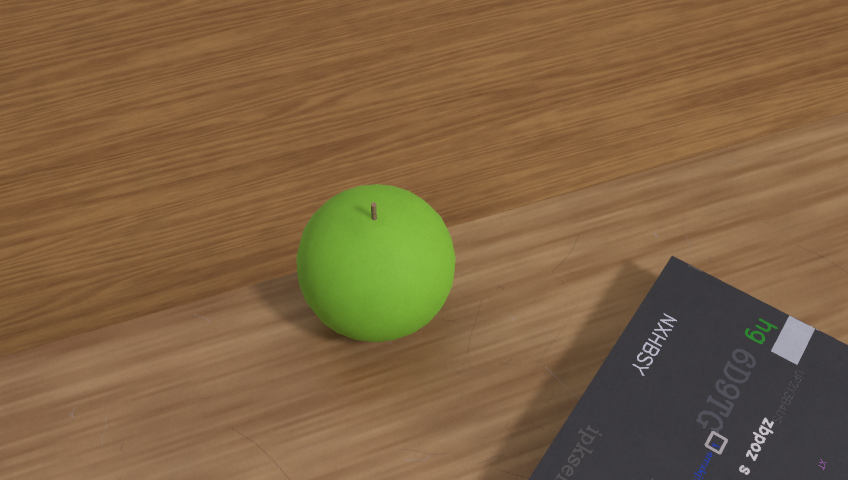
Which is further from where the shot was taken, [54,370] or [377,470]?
[54,370]

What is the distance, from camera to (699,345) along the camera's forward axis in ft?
1.44

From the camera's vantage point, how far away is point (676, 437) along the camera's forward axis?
41.0cm

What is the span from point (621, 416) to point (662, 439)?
2.0 cm

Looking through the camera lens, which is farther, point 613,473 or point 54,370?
point 54,370

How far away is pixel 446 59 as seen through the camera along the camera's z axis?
1.95 m

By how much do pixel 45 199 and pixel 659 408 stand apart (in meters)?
1.53

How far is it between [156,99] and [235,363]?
1.51 meters

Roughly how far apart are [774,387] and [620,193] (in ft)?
0.49

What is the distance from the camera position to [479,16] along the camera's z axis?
6.664 ft

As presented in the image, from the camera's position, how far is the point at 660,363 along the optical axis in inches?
17.04

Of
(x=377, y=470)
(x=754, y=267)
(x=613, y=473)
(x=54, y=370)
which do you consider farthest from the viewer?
(x=754, y=267)

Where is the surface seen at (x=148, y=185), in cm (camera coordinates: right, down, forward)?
(-52.1, -10.3, 172.6)

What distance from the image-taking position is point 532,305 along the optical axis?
1.588 ft

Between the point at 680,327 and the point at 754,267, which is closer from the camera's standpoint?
the point at 680,327

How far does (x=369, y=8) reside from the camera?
80.38 inches

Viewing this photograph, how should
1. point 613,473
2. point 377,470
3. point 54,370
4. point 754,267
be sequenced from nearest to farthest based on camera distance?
1. point 613,473
2. point 377,470
3. point 54,370
4. point 754,267

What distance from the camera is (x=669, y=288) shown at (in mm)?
459

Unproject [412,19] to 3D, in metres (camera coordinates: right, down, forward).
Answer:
(-0.025, -0.488, 2.022)

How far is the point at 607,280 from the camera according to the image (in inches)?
19.47

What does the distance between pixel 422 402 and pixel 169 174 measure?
1.40 m

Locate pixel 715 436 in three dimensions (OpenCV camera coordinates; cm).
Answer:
(13.1, 8.8, 41.1)

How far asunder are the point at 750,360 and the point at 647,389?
54mm
